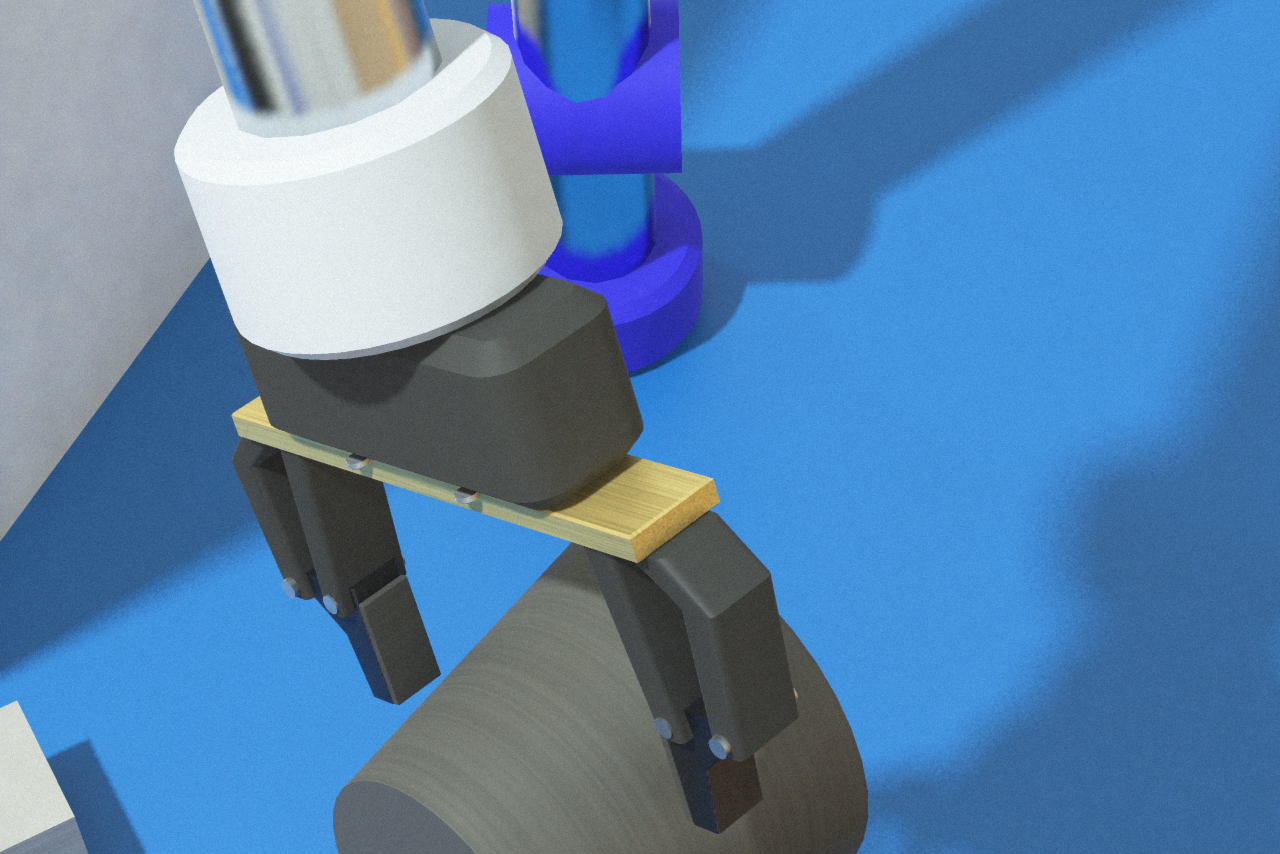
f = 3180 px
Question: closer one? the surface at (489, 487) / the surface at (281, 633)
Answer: The surface at (489, 487)

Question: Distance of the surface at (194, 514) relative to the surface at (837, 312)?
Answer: Roughly 9 inches

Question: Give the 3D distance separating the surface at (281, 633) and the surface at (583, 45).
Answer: Roughly 8 inches

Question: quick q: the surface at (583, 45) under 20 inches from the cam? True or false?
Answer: False

